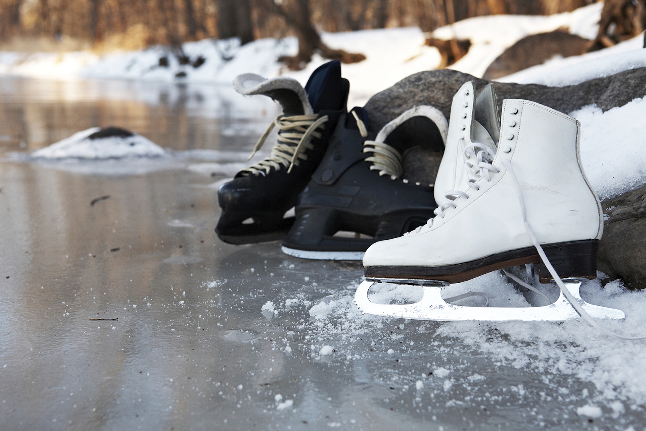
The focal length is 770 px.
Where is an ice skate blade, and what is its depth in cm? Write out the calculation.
Location: (491, 314)
Opposite edges: (353, 300), (623, 312)
Size in pixels = sqrt((623 - 353)**2 + (312 - 300)**2) = 270 px
Actual size ~ 27.3 cm
Depth = focal length * actual size / size in pixels = 770 * 27.3 / 270 = 77.9 cm
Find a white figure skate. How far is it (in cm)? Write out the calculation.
Location: (500, 218)
Opposite edges: (403, 317), (577, 123)
Size in pixels = sqrt((577 - 403)**2 + (317 - 123)**2) = 261 px
Actual size ~ 26.3 cm
Depth = focal length * actual size / size in pixels = 770 * 26.3 / 261 = 77.6 cm
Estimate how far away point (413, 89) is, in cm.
119.9
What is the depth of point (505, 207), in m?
0.770
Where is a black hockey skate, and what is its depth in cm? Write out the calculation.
Location: (286, 156)
Opposite edges: (238, 242), (330, 61)
Size in pixels = sqrt((330 - 238)**2 + (242 - 61)**2) = 203 px
Actual size ~ 28.3 cm
Depth = focal length * actual size / size in pixels = 770 * 28.3 / 203 = 107.3 cm
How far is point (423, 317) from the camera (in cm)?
77.6
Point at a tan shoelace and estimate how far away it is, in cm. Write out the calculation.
Location: (288, 142)
Opposite edges: (250, 173), (326, 115)
Size in pixels = sqrt((326 - 250)**2 + (173 - 115)**2) = 96 px
Actual size ~ 13.3 cm
Depth = focal length * actual size / size in pixels = 770 * 13.3 / 96 = 106.7 cm
